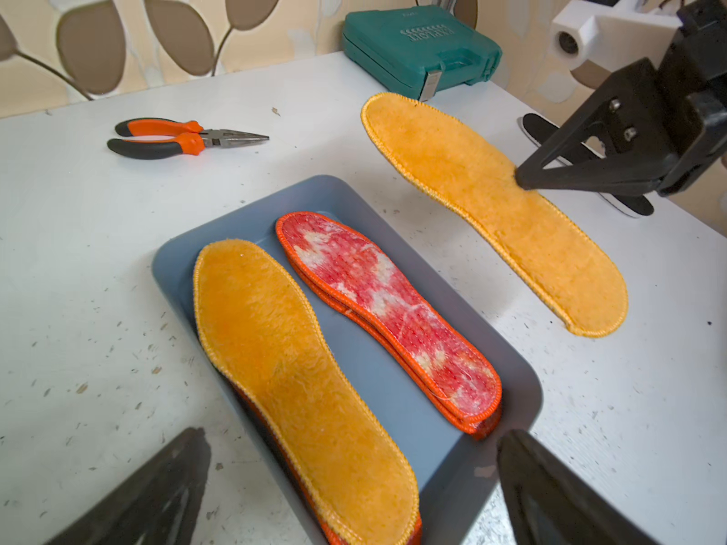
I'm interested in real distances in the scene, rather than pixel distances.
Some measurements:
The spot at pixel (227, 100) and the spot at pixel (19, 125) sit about 221 mm from each other.
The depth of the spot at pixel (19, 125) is 317 mm.
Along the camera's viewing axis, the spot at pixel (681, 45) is 163 mm out.
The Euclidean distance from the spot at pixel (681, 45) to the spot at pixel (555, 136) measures 67 mm.
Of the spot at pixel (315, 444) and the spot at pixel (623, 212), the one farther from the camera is the spot at pixel (623, 212).
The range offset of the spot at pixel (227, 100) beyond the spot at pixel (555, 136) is 191 mm.
